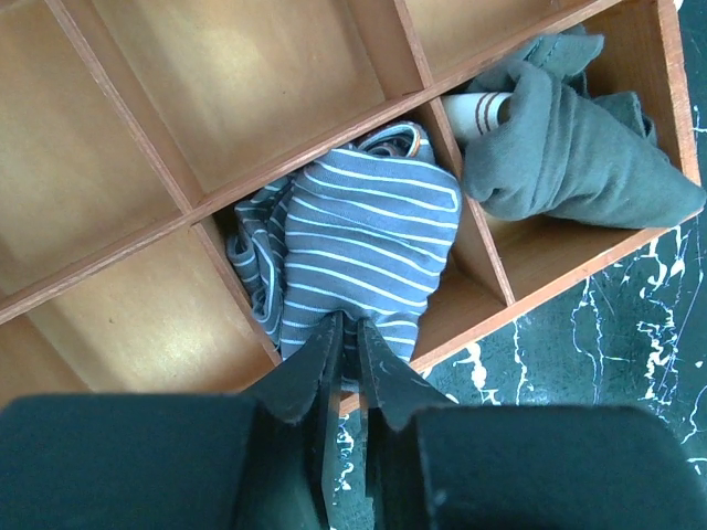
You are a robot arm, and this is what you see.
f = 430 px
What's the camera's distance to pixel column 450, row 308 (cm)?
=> The camera is 17.7 cm from pixel column 450, row 308.
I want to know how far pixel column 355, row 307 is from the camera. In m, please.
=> I'd say 0.138 m.
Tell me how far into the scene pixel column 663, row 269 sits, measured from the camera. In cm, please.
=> Roughly 23.5 cm.
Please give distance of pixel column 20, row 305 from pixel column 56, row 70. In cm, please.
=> The distance is about 8.0 cm.
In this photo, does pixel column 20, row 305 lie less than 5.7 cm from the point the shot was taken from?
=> no
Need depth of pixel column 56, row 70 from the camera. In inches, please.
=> Its depth is about 5.7 in.
